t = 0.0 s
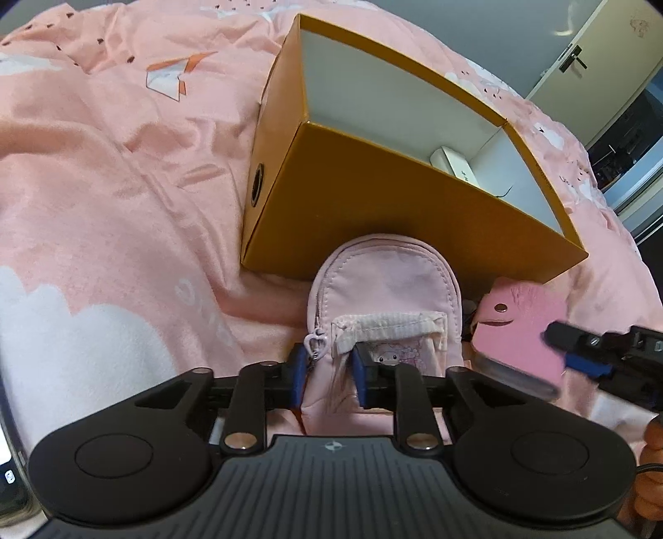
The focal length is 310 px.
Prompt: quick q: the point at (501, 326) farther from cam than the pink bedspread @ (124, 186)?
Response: Yes

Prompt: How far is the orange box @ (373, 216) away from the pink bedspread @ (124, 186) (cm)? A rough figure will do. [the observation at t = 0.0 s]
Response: 14 cm

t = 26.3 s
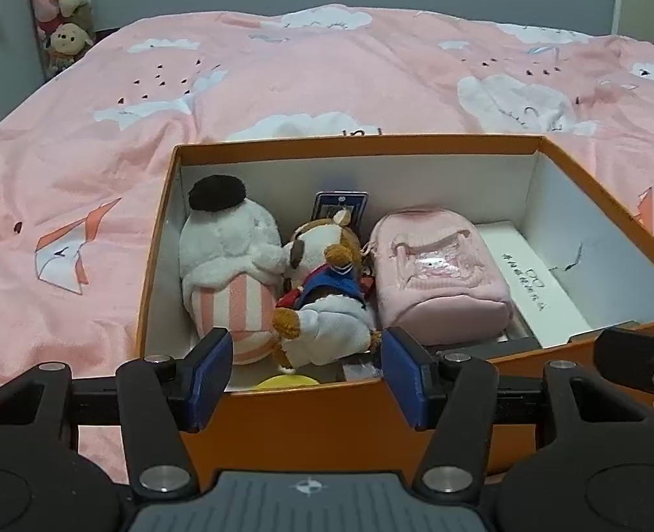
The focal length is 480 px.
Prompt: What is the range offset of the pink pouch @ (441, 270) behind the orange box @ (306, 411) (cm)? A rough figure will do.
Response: 15 cm

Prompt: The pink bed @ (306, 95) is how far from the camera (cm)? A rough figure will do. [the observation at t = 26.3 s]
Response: 51 cm

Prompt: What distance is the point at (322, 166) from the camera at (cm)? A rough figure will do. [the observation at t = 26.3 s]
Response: 34 cm

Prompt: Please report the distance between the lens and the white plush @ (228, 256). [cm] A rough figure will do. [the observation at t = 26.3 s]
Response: 29 cm

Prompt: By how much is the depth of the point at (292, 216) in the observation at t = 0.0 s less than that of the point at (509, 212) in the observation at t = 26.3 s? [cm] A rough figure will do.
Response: 24 cm

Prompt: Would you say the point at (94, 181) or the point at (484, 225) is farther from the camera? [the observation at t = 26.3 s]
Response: The point at (94, 181)

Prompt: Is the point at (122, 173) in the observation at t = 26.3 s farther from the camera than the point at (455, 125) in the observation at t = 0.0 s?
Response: Yes

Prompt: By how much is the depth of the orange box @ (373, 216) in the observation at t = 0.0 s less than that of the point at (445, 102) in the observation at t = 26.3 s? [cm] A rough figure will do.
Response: 34 cm

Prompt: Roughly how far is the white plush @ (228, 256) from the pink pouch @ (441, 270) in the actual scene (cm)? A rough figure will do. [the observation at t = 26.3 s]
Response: 14 cm

